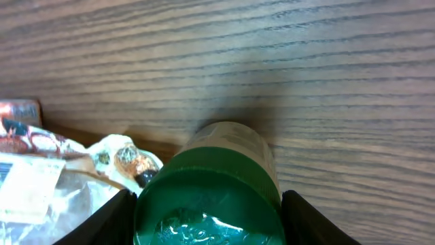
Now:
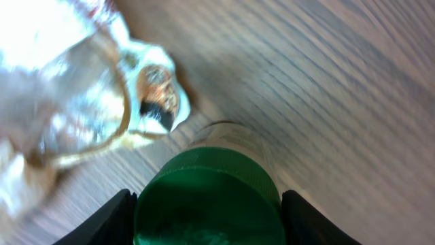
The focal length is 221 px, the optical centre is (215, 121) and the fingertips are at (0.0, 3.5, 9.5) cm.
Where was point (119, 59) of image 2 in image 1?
[95, 164]
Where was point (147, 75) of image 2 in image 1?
[122, 158]
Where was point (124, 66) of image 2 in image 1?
[101, 167]
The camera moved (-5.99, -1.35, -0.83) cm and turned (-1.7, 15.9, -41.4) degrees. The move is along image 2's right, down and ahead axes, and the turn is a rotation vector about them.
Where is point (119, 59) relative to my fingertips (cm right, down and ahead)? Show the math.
Same point in image 1: (95, 164)
Lens distortion: small
With the camera's turn undone = (95, 164) rotated by (1.7, -15.9, 41.4) degrees = (8, 31)
Parallax in x = 8 - 119 = -111 px
Pixels from centre = 8 - 215 = -207 px
Depth = (focal length * move right - pixels from centre * move ahead) / parallax = (221 * (-5.99) - (-207) * (-0.83)) / (-111) = (-1323.79 - 171.81) / (-111) = -1495.6 / (-111) = 13.5 cm
Right of the camera = (x - centre x) * depth / focal length = (119 - 215) * 13.5 / 221 = -5.9 cm
Down from the camera = (y - centre y) * depth / focal length = (59 - 121) * 13.5 / 221 = -3.8 cm
Offset = (right, down, depth) - fingertips = (-5.9, -3.8, 13.5) - (0.0, 3.5, 9.5) = (-5.9, -7.3, 4.0) cm
Between the fingers? no
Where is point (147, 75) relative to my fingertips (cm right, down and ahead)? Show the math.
Same point in image 1: (122, 158)
Lens distortion: small
With the camera's turn undone = (122, 158) rotated by (1.7, -15.9, 41.4) degrees = (44, 50)
Parallax in x = 44 - 147 = -103 px
Pixels from centre = 44 - 215 = -171 px
Depth = (focal length * move right - pixels from centre * move ahead) / parallax = (221 * (-5.99) - (-171) * (-0.83)) / (-103) = (-1323.79 - 141.93) / (-103) = -1465.72 / (-103) = 14.2 cm
Right of the camera = (x - centre x) * depth / focal length = (147 - 215) * 14.2 / 221 = -4.4 cm
Down from the camera = (y - centre y) * depth / focal length = (75 - 121) * 14.2 / 221 = -3.0 cm
Offset = (right, down, depth) - fingertips = (-4.4, -3.0, 14.2) - (0.0, 3.5, 9.5) = (-4.4, -6.5, 4.7) cm
Between the fingers? no
